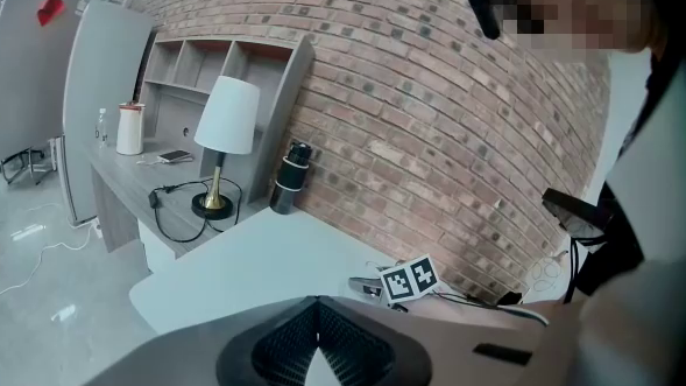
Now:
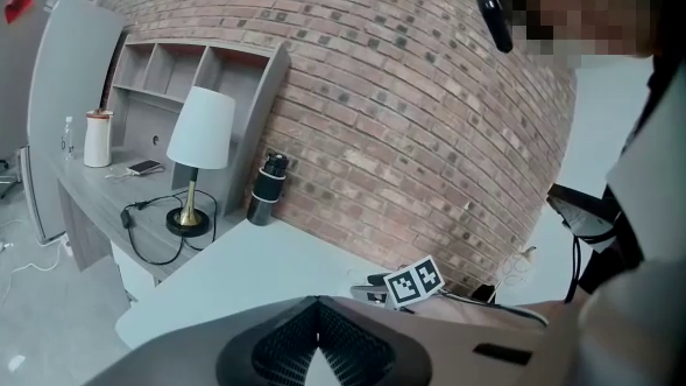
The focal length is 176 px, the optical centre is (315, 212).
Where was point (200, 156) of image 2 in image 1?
[225, 142]
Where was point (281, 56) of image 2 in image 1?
[304, 48]
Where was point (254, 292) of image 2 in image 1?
[269, 275]
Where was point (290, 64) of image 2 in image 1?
[314, 56]
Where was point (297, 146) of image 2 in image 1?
[321, 136]
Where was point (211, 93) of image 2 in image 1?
[235, 84]
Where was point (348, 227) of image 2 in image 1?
[371, 221]
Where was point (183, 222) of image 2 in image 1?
[208, 205]
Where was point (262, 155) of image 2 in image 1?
[287, 146]
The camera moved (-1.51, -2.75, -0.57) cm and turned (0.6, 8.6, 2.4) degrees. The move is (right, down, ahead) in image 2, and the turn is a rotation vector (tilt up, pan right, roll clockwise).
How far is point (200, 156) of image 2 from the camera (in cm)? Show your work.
Same point in image 1: (225, 142)
Lens distortion: too large to triangulate
Depth ≈ 35.0 cm
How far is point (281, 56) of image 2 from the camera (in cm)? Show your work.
Same point in image 1: (304, 48)
Lens distortion: too large to triangulate
Depth ≈ 43.6 cm
